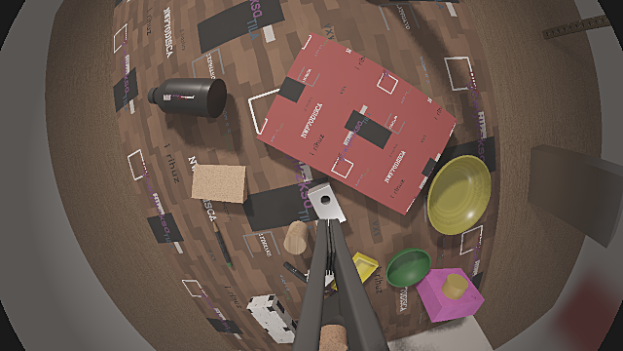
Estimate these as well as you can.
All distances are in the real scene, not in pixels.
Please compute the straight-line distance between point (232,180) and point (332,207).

16.4 centimeters

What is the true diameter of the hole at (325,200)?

1.5 centimeters

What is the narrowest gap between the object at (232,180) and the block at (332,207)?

10.2 centimeters

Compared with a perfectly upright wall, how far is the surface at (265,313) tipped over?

90 degrees

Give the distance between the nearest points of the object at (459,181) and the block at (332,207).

12.7 centimeters

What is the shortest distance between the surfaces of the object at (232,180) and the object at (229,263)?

4.3 centimeters

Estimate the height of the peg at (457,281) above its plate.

2.5 centimeters

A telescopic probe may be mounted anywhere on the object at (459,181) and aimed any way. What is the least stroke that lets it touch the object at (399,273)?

4.3 centimeters

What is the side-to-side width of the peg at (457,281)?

4.6 centimeters

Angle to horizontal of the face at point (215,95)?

90 degrees

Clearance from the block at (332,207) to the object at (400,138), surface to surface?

1.1 centimeters

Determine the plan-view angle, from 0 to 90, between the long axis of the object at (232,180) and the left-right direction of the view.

2 degrees

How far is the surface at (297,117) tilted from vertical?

90 degrees

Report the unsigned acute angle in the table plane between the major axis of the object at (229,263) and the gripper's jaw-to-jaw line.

81 degrees

